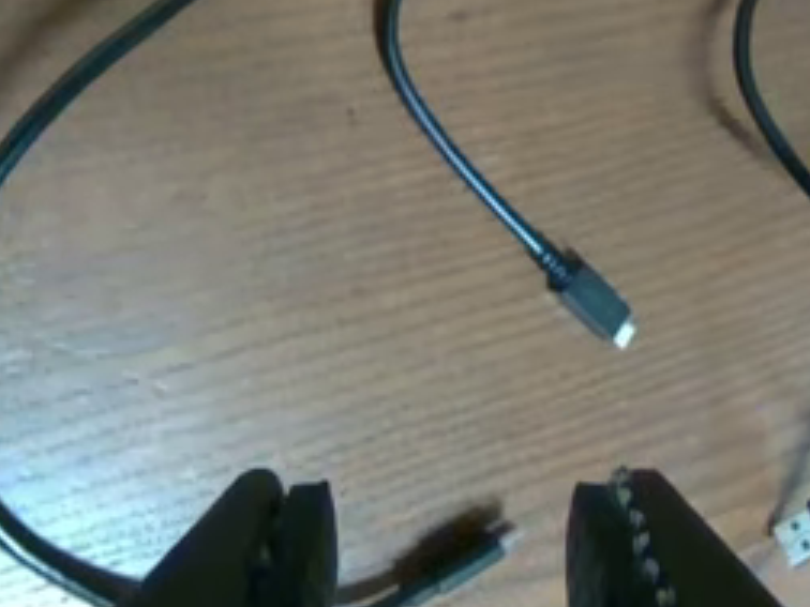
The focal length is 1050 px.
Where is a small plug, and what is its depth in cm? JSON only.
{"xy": [586, 290], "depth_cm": 26.6}
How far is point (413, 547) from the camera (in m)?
0.246
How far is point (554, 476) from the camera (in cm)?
26.6
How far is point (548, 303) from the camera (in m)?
0.266
